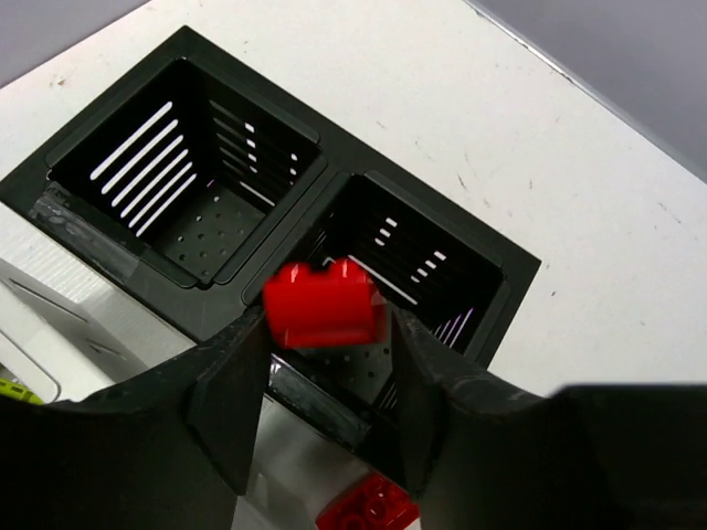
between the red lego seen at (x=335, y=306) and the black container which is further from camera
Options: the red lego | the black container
the black container
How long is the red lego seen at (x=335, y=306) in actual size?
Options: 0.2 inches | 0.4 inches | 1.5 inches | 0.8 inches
1.5 inches
